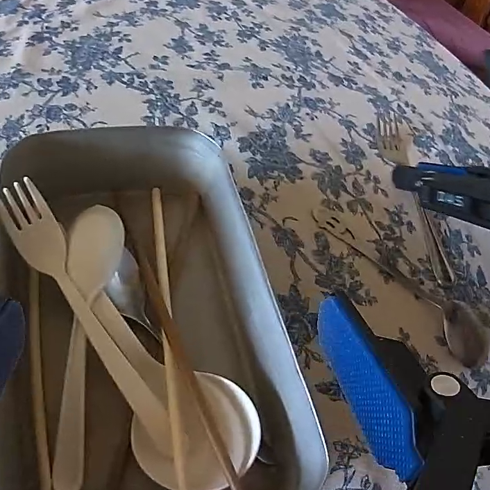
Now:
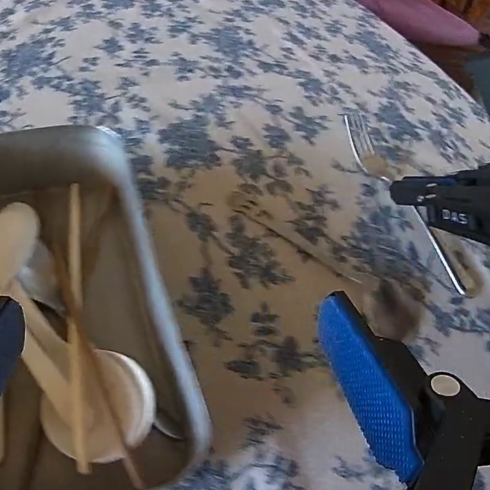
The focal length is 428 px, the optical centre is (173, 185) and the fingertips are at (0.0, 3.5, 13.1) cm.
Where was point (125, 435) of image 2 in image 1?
[232, 465]
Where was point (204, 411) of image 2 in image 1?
[320, 439]
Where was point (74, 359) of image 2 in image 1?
[170, 381]
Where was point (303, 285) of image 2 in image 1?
[385, 307]
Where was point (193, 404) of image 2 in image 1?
[301, 430]
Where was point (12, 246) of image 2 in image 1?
[99, 254]
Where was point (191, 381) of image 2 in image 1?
[303, 407]
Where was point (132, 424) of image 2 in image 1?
[237, 453]
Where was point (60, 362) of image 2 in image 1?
[155, 385]
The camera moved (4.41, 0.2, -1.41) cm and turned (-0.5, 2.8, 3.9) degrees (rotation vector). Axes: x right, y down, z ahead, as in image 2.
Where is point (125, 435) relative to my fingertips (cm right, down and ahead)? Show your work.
Match in image 1: (232, 465)
Lens distortion: too large to triangulate
Depth: about 16.1 cm
Right of the camera: about -2.0 cm
Down from the camera: about 10.8 cm
From the fingertips = (right, down, depth) - fingertips = (-2.0, 10.8, 16.1) - (0.0, 3.5, 13.1) = (-2.0, 7.3, 3.0) cm
Between the fingers? no
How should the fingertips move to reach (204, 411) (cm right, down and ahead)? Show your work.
Match in image 1: (320, 439)
Lens distortion: too large to triangulate
Depth: about 15.0 cm
Right of the camera: about 1.2 cm
Down from the camera: about 8.8 cm
From the fingertips = (right, down, depth) - fingertips = (1.2, 8.8, 15.0) - (0.0, 3.5, 13.1) = (1.2, 5.3, 1.9) cm
Between the fingers? no
